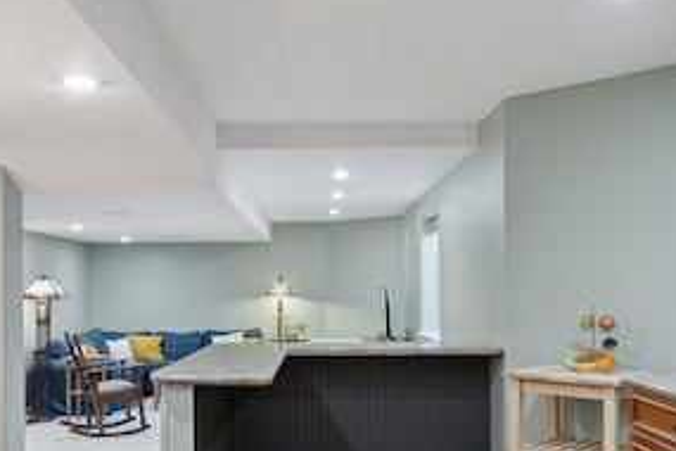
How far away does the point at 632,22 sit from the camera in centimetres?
318

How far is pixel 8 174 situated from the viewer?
15.3ft

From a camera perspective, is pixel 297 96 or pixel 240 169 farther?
pixel 240 169

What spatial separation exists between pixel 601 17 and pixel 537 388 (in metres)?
1.73

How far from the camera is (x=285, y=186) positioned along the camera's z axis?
6534 mm

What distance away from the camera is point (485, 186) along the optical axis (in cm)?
474

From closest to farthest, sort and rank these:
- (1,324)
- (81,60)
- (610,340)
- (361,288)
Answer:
(81,60) < (610,340) < (1,324) < (361,288)

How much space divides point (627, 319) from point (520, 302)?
0.55m

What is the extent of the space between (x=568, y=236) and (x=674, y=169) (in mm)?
609

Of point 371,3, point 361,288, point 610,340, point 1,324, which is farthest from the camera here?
point 361,288

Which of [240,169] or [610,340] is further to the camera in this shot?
[240,169]

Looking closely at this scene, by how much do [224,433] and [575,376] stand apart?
6.44 feet

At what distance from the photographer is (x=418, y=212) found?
7.87m

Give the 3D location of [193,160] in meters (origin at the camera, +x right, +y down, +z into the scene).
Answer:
(-0.82, -0.35, 4.16)

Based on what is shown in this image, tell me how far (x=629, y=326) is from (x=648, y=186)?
2.41 feet

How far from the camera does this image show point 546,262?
161 inches

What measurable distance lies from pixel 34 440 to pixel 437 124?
4470 millimetres

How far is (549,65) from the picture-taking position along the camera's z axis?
373 cm

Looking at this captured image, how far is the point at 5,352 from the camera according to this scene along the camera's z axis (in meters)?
4.58

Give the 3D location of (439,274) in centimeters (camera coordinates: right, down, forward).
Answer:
(91, 46, 663)

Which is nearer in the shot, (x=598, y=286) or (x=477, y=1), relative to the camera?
(x=477, y=1)

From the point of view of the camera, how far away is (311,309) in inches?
397

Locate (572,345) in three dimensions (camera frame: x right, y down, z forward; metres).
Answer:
(1.27, 0.66, 4.00)
